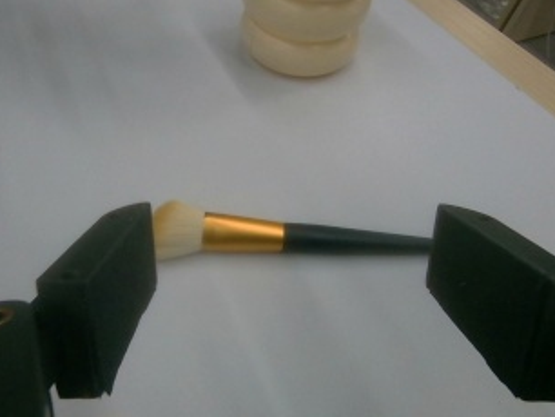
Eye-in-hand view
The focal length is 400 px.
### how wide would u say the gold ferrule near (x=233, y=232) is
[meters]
0.019 m

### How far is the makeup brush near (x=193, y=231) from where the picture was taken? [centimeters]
21.8 cm

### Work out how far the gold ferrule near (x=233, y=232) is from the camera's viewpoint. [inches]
8.8 in

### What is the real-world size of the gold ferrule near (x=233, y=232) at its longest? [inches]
1.8 in

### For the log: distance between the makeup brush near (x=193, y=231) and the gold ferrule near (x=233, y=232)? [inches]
0.9 in

